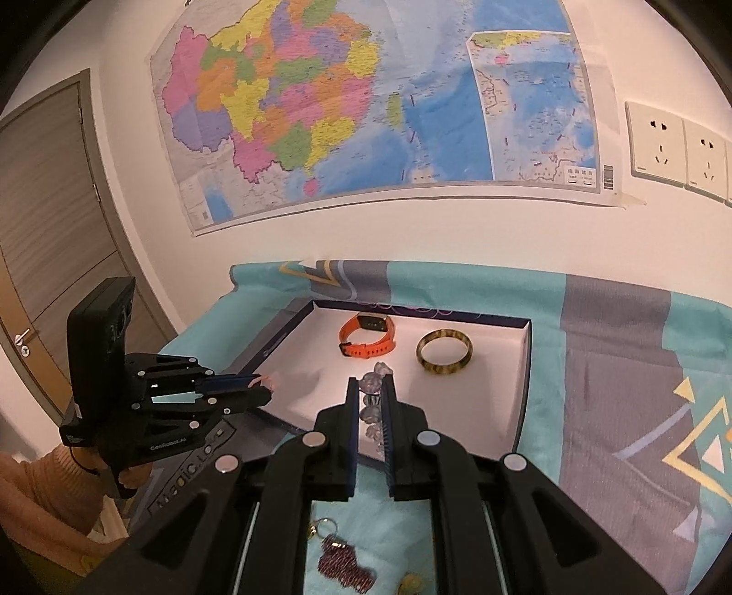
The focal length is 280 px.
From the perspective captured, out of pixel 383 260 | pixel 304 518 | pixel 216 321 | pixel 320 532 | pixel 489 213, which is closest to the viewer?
pixel 304 518

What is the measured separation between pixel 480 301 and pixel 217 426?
373 millimetres

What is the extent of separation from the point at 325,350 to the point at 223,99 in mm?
514

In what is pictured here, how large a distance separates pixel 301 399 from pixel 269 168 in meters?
0.392

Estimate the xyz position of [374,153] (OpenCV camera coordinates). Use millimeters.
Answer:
(9, -220, 332)

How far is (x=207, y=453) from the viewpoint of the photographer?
25.2 cm

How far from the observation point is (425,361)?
285 mm

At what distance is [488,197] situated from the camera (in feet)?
0.974

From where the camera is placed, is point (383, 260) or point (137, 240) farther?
point (137, 240)

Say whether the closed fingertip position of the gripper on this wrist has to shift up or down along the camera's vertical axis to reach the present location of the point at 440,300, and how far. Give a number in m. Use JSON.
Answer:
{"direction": "up", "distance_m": 0.060}

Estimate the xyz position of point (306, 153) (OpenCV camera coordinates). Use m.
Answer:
(-0.095, -0.254, 0.376)

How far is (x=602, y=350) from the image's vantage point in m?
0.228

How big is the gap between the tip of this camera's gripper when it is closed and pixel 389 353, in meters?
0.195

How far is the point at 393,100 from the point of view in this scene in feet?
0.891

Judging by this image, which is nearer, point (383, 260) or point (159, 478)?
point (159, 478)

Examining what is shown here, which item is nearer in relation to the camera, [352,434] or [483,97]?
[352,434]

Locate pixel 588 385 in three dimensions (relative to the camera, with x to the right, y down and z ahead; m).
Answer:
(0.216, 0.068, 0.206)

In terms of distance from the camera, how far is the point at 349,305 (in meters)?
0.383

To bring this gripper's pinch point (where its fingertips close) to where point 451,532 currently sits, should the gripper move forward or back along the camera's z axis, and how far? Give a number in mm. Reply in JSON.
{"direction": "back", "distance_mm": 86}

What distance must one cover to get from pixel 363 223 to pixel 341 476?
390 millimetres

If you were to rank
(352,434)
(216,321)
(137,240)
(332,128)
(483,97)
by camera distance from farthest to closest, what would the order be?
1. (137,240)
2. (216,321)
3. (332,128)
4. (483,97)
5. (352,434)

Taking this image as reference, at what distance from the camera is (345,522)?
176 millimetres

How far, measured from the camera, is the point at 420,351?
1.014ft

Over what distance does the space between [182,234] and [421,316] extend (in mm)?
829

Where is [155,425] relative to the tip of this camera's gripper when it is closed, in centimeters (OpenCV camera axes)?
(-14.0, 3.4, 0.5)

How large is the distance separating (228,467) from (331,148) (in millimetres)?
409

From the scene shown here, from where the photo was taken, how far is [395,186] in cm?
35.0
